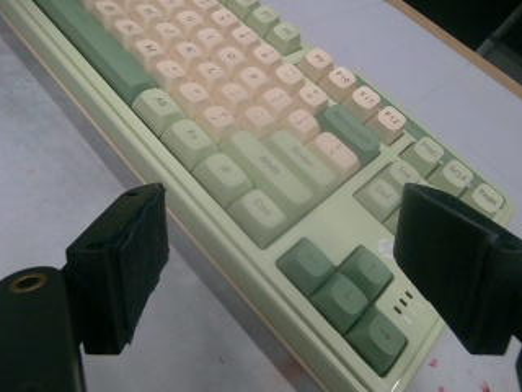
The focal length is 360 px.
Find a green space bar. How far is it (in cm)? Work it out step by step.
Pixel: (108, 59)
Edge pixels: (82, 54), (105, 33)
Size in the image = sqrt((105 - 82)**2 + (54 - 33)**2) = 31 px
Physical size ~ 1.6 cm
Depth = focal length * physical size / size in the image = 360 * 1.6 / 31 = 18.6 cm
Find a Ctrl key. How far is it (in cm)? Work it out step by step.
Pixel: (255, 213)
Edge pixels: (241, 197), (276, 235)
Size in the image = sqrt((276 - 241)**2 + (235 - 197)**2) = 52 px
Physical size ~ 2.2 cm
Depth = focal length * physical size / size in the image = 360 * 2.2 / 52 = 15.2 cm
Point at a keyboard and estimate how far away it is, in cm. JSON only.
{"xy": [281, 151], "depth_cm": 17.0}
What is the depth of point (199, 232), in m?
0.152
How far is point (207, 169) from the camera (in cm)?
15.3
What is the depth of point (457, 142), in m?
0.281
